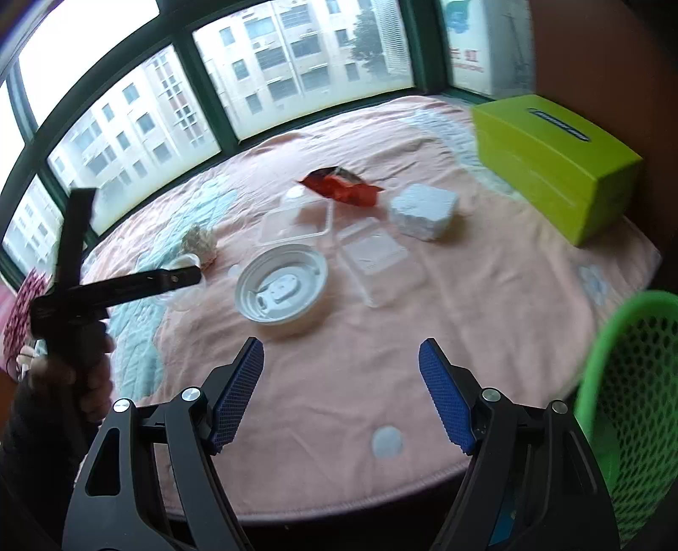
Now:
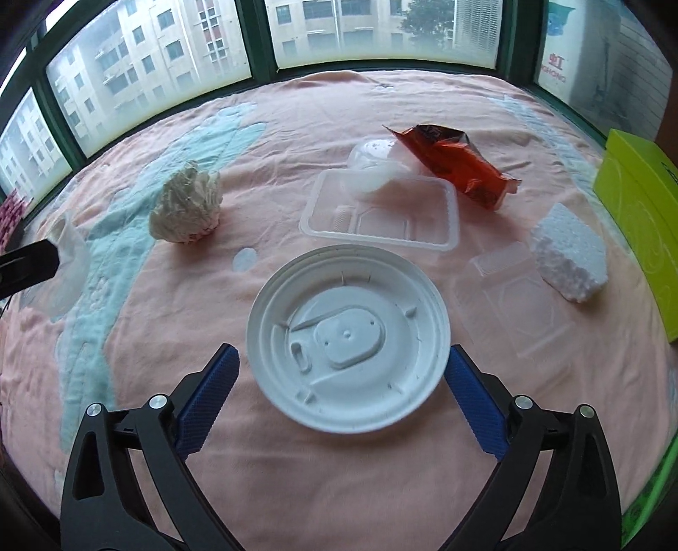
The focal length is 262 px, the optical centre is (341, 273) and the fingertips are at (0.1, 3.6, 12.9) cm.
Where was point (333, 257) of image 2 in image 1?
[273, 254]
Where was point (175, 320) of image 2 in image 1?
[199, 309]
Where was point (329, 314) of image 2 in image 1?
[274, 280]
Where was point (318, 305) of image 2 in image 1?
[269, 279]
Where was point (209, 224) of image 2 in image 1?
[211, 256]
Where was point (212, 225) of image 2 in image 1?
[213, 257]
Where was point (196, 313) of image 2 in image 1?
[210, 302]
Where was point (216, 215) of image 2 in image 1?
[215, 251]
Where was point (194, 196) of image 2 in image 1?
[200, 241]
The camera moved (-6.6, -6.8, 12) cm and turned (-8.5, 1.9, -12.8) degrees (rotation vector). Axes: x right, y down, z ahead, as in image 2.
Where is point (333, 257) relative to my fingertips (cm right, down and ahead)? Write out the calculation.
Same point in image 1: (273, 254)
Lens distortion: small
With the camera's turn undone = (273, 254) rotated by (8.5, -1.9, 12.8) degrees = (272, 198)
Shift in x = 272 - 333 = -61 px
Pixels from centre = 272 - 341 = -69 px
Depth = (focal length * move right - pixels from centre * move ahead) / shift = (262 * (-6.6) - (-69) * 12) / (-61) = (-1729.2 - (-828)) / (-61) = -901.2 / (-61) = 14.8 cm
Right of the camera = (x - centre x) * depth / focal length = (333 - 341) * 14.8 / 262 = -0.5 cm
Down from the camera = (y - centre y) * depth / focal length = (257 - 273) * 14.8 / 262 = -0.9 cm
From the fingertips = (right, down, depth) - fingertips = (-0.5, -0.9, 14.8) - (0.1, 3.6, 12.9) = (-0.6, -4.5, 1.9) cm
Between the fingers? no
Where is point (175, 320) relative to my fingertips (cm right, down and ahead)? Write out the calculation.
Same point in image 1: (199, 309)
Lens distortion: too large to triangulate
Depth by eye ≈ 14.5 cm
Right of the camera ≈ -10.9 cm
Down from the camera ≈ 3.0 cm
From the fingertips = (right, down, depth) - fingertips = (-10.9, 3.0, 14.5) - (0.1, 3.6, 12.9) = (-11.0, -0.6, 1.6) cm
Between the fingers? no
